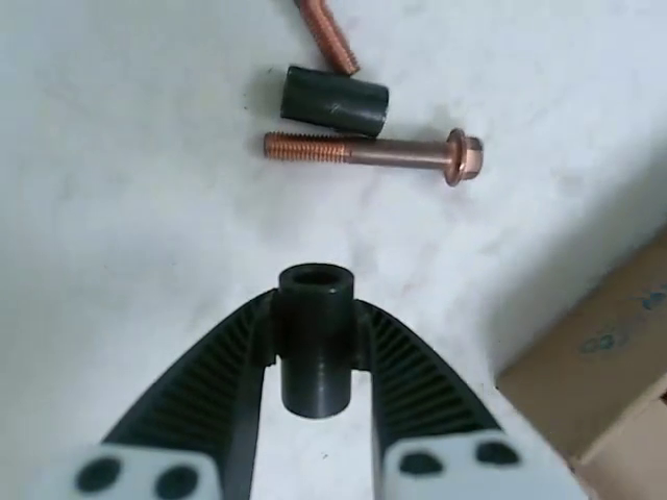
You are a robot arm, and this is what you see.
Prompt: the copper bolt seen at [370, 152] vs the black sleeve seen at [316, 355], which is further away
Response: copper bolt

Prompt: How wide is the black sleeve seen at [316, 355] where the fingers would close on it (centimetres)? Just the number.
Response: 2.2

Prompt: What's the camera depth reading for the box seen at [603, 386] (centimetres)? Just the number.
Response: 14.9

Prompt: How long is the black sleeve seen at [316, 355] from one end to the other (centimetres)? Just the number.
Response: 4.2

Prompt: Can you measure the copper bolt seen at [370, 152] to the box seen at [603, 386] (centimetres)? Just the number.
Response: 10.6

